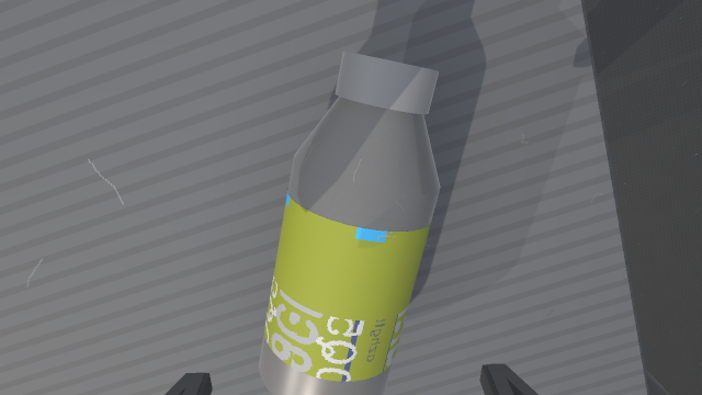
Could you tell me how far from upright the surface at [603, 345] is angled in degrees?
90

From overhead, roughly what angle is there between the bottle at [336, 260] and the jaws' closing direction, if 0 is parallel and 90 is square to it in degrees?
78

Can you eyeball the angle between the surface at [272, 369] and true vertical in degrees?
39

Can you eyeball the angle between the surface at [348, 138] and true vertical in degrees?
51

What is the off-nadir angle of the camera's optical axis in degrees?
17

